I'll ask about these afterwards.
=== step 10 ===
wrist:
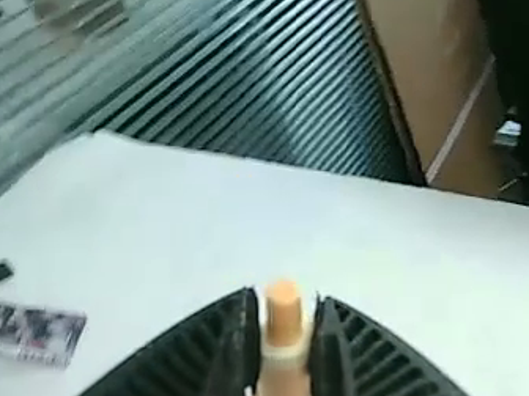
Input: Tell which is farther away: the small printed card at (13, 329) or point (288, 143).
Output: point (288, 143)
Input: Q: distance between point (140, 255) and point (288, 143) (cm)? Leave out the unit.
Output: 53.0
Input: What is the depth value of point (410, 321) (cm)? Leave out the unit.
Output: 48.9
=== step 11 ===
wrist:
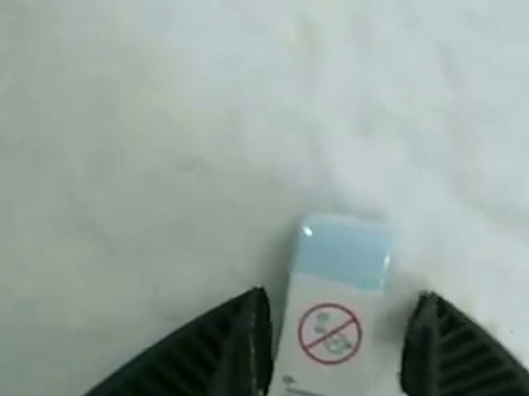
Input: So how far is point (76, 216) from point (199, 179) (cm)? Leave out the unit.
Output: 2.8
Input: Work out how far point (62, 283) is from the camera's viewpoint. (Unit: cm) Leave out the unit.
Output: 15.8
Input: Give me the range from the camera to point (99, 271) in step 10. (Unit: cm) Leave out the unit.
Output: 62.4
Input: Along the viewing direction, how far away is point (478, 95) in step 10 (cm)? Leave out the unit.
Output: 133.7
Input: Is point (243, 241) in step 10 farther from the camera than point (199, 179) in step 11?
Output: yes
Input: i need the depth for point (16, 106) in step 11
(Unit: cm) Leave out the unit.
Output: 15.5
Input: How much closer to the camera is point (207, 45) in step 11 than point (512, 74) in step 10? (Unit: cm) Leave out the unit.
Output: 49.6
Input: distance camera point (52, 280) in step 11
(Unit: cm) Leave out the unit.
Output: 15.9
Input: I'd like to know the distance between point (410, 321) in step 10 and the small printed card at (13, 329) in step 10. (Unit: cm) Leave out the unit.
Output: 30.2
